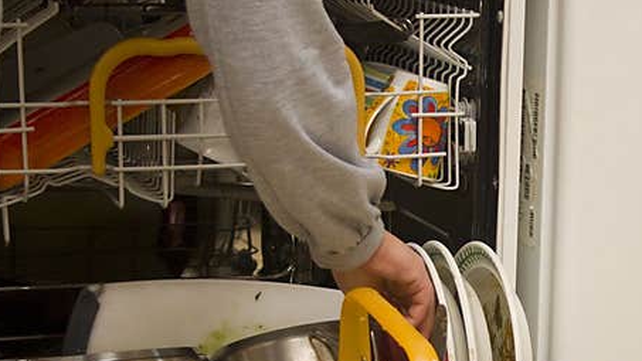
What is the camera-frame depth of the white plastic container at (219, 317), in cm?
155.1
